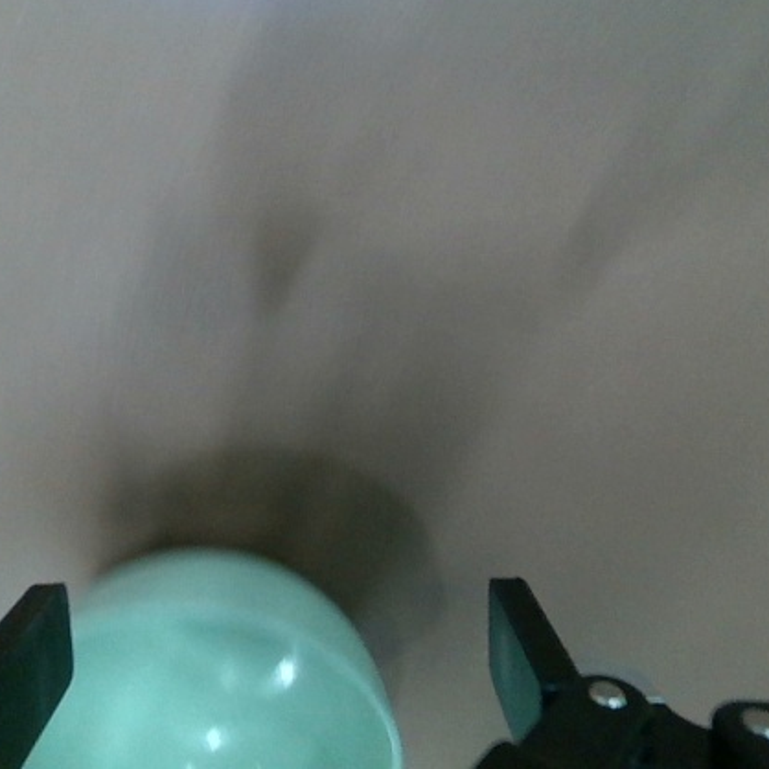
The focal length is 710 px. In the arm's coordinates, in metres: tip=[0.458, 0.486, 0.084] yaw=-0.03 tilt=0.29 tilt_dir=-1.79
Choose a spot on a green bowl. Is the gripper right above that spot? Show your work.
Green bowl: pixel (218, 663)
Going straight down, the gripper lands at: (308, 414)
Error right in the picture ≈ -0.032 m
Error up in the picture ≈ -0.090 m
Picture right, in the arm's axes = (cos(yaw), sin(yaw)) = (cos(-0.03), sin(-0.03)) = (1.000, -0.030)
Picture up, in the arm's axes = (-sin(yaw), cos(yaw)) = (0.030, 1.000)
Move = error right · picture right + error up · picture up = -0.032 · (1.000, -0.030) + (-0.090) · (0.030, 1.000) = (-0.035, -0.089) m
New position = tip + move = (0.458, 0.486) + (-0.035, -0.089) = (0.423, 0.397) m
Distance to move = √((-0.035)² + (-0.089)²) = 0.096 m
Lined up (within 0.02 m)? 0.096 ≥ 0.02, so no
